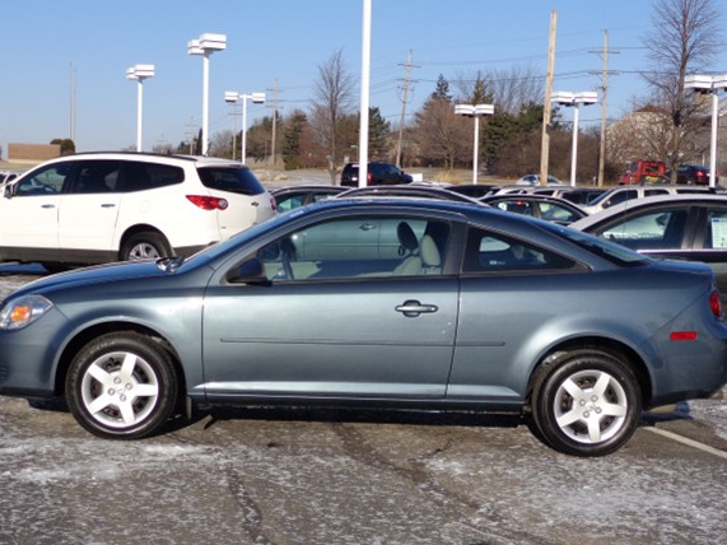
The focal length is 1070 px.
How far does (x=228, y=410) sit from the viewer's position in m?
7.35

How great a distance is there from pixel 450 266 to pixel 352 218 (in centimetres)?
69

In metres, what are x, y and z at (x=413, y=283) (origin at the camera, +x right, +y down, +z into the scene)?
(0.30, 0.06, 6.43)

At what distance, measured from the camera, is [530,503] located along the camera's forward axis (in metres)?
5.53

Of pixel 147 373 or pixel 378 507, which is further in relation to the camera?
pixel 147 373

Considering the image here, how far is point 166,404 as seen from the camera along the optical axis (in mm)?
6447

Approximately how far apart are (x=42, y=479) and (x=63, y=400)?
1920 millimetres

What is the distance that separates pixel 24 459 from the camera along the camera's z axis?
613 centimetres

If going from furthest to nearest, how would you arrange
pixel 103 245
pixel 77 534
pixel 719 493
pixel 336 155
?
1. pixel 336 155
2. pixel 103 245
3. pixel 719 493
4. pixel 77 534

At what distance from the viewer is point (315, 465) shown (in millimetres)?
6104

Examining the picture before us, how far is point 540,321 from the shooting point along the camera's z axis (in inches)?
250

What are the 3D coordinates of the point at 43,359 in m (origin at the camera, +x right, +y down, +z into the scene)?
(-1.92, 0.52, 6.47)

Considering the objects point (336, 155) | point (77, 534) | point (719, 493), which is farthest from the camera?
point (336, 155)

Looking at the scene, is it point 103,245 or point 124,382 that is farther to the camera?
point 103,245

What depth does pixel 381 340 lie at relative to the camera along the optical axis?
634 cm

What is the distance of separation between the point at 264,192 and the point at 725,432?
857 centimetres

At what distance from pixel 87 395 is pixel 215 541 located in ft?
6.36

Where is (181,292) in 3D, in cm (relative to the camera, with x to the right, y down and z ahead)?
(-109, 12, 645)

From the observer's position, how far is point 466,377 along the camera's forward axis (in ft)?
20.9

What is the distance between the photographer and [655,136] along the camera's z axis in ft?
150

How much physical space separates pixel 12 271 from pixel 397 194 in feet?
18.9

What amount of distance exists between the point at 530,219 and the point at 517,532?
2.41m

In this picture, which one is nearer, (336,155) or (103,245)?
(103,245)
